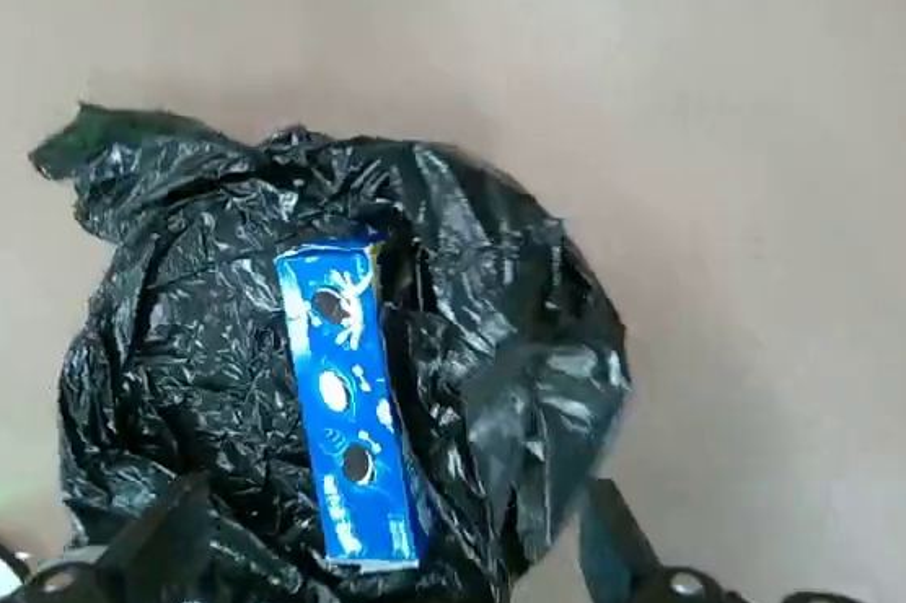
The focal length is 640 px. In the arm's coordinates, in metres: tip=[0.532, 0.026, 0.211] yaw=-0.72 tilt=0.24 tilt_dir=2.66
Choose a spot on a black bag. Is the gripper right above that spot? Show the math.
Black bag: pixel (176, 385)
Where the gripper would land: (477, 357)
Offset right in the picture ~ -0.223 m
Offset up in the picture ~ -0.067 m
Picture right, in the arm's axes = (cos(yaw), sin(yaw)) = (cos(-0.72), sin(-0.72)) = (0.752, -0.659)
Picture up, in the arm's axes = (-sin(yaw), cos(yaw)) = (0.659, 0.752)
Move = offset right * picture right + offset up * picture up = -0.223 * (0.752, -0.659) + (-0.067) * (0.659, 0.752) = (-0.212, 0.097) m
Goal = tip + move = (0.532, 0.026) + (-0.212, 0.097) = (0.320, 0.123) m
Length of the move = sqrt((-0.212)**2 + 0.097**2) = 0.233 m
Lined up (within 0.02 m)? 0.233 >= 0.02, so no
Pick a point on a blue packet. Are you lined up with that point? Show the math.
Blue packet: pixel (375, 517)
Where the gripper would land: (477, 357)
Offset right in the picture ~ -0.063 m
Offset up in the picture ~ -0.109 m
Picture right, in the arm's axes = (cos(yaw), sin(yaw)) = (cos(-0.72), sin(-0.72)) = (0.752, -0.659)
Picture up, in the arm's axes = (-sin(yaw), cos(yaw)) = (0.659, 0.752)
Move = offset right * picture right + offset up * picture up = -0.063 * (0.752, -0.659) + (-0.109) * (0.659, 0.752) = (-0.119, -0.040) m
Goal = tip + move = (0.532, 0.026) + (-0.119, -0.040) = (0.413, -0.014) m
Length of the move = sqrt((-0.119)**2 + (-0.040)**2) = 0.126 m
Lined up (within 0.02 m)? 0.126 >= 0.02, so no
